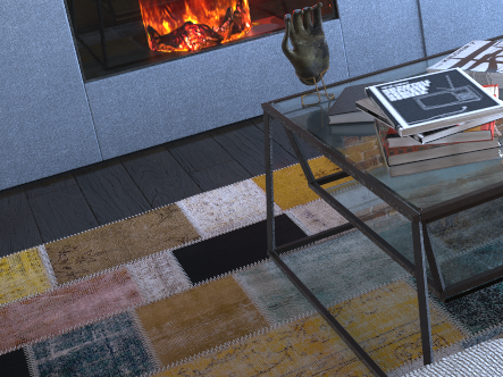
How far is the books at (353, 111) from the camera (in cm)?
215.2
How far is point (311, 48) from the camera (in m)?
2.17
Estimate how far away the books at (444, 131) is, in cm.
189.1
